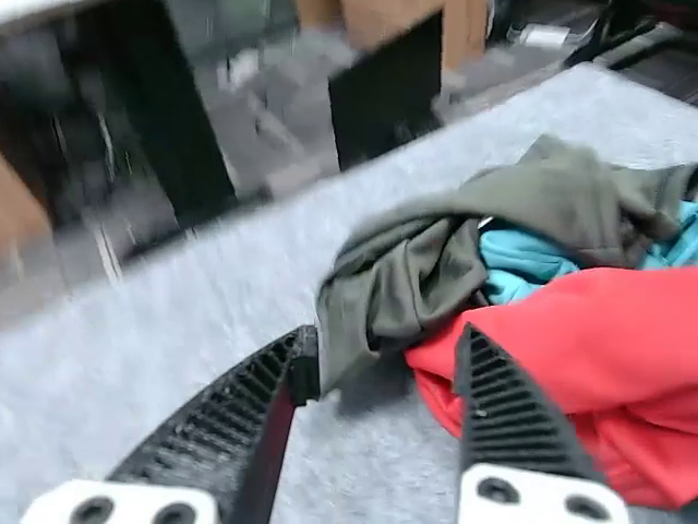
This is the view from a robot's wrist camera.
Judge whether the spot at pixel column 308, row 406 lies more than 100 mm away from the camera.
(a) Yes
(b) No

a

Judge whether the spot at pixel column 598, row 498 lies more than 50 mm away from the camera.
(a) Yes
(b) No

a

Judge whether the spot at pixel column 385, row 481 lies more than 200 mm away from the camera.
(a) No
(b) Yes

b

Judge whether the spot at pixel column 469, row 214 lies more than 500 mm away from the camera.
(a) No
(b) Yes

a

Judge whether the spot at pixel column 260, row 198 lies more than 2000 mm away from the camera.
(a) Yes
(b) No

b

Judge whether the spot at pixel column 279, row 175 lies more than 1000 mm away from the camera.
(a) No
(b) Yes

b

